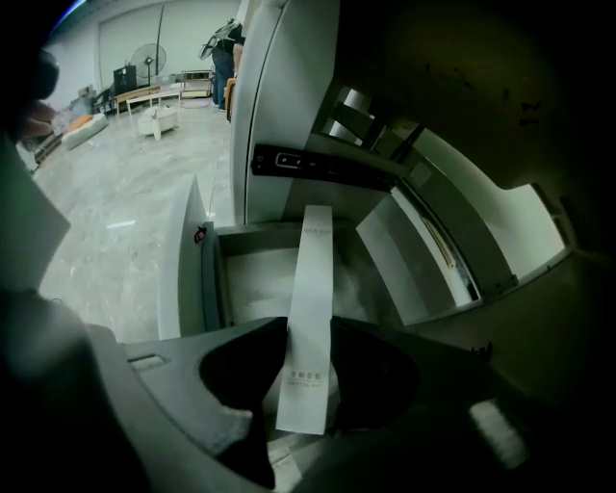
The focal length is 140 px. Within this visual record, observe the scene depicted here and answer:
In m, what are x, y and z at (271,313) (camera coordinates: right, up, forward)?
(-0.049, -0.090, 0.183)

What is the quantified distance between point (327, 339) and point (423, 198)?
0.414m

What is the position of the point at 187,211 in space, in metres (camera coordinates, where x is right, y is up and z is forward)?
(-0.098, 0.029, 0.097)

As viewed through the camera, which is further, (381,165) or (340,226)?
(340,226)

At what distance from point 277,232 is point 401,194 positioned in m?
0.503

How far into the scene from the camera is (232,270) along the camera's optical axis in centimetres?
19.8

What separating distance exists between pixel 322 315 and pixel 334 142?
156 millimetres

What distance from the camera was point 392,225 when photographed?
1.386 feet

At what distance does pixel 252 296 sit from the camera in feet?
0.616

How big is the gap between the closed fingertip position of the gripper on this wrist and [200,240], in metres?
0.114

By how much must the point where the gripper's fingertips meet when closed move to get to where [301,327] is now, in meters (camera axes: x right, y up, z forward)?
(0.002, -0.006, -0.009)

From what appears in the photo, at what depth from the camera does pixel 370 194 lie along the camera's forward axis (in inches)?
8.43

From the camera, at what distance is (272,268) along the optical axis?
0.719 ft

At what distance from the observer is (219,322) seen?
10.1 centimetres

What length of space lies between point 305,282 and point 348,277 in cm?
16.2

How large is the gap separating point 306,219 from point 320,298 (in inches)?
2.92

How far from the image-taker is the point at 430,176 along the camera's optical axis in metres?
0.288

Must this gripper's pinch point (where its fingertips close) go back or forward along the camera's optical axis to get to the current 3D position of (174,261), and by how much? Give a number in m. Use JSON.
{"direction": "back", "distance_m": 0.031}

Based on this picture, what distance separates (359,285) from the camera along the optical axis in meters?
0.238

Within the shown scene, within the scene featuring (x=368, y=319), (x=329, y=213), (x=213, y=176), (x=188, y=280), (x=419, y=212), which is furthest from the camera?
(x=213, y=176)

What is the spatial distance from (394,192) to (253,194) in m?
0.500

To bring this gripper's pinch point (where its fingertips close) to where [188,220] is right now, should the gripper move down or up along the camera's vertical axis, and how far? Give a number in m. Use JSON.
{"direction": "up", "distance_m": 0.075}

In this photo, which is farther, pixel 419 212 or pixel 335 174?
pixel 419 212

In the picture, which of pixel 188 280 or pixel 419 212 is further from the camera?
pixel 419 212

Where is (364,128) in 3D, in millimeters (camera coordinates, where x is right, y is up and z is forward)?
(212, 447, 441)

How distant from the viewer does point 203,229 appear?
0.411ft

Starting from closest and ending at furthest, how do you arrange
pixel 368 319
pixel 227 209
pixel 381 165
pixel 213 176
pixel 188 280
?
pixel 188 280
pixel 381 165
pixel 368 319
pixel 227 209
pixel 213 176
